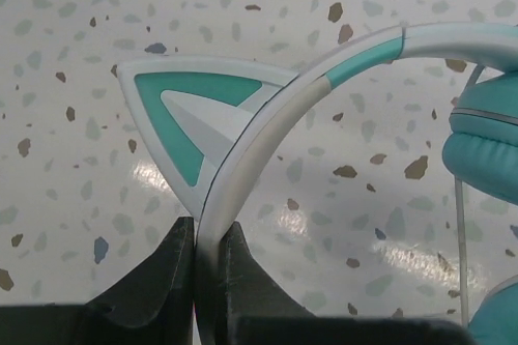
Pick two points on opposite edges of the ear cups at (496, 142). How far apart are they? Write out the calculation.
Actual size: about 3.7 cm
Opposite edges: (493, 196), (500, 77)
Size in pixels = sqrt((500 - 493)^2 + (196 - 77)^2) = 119 px
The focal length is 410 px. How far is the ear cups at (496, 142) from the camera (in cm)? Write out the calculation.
Depth = focal length * actual size / size in pixels = 410 * 3.7 / 119 = 12.7 cm
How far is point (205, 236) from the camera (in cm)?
11.9
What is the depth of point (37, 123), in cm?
36.2
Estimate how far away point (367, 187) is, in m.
0.332
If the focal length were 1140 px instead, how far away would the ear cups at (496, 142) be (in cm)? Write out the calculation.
Depth = focal length * actual size / size in pixels = 1140 * 3.7 / 119 = 35.4 cm
